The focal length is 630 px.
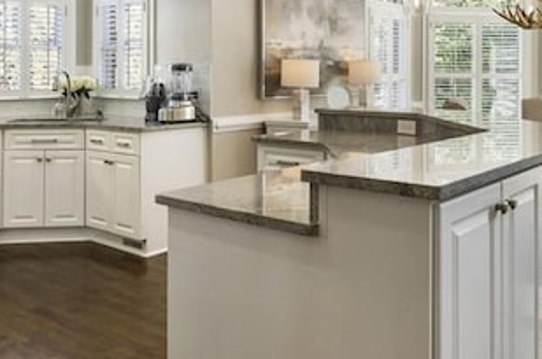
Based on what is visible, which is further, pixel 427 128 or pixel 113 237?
pixel 113 237

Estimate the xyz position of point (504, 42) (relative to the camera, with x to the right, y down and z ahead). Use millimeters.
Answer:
(2857, -1673, 7355)

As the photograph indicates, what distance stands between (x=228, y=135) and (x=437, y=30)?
3.60 m

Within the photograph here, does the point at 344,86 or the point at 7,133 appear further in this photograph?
the point at 344,86

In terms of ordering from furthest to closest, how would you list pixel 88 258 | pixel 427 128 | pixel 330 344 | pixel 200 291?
pixel 88 258, pixel 427 128, pixel 200 291, pixel 330 344

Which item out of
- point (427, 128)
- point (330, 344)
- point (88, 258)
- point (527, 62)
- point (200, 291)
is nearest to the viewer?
point (330, 344)

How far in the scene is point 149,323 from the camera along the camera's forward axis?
3483 millimetres

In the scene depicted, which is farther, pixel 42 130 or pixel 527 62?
pixel 527 62

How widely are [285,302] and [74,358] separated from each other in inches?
70.8

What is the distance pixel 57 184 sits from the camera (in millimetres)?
5236

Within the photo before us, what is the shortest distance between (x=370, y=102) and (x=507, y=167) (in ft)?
17.0

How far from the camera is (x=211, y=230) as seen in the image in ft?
5.88

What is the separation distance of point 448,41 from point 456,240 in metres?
6.60

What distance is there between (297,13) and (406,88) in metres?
2.25

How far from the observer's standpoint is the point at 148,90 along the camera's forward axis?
5492 millimetres

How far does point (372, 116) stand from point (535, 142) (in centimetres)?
183

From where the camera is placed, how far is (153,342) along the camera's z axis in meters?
3.22

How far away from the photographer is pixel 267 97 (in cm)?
545

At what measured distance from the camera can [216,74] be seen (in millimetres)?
5061

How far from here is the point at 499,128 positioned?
2.67m

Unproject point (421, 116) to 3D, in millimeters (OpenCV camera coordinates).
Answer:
(865, -361, 3518)

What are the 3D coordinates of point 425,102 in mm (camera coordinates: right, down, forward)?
(1898, -947, 7528)

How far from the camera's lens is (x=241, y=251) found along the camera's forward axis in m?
1.72
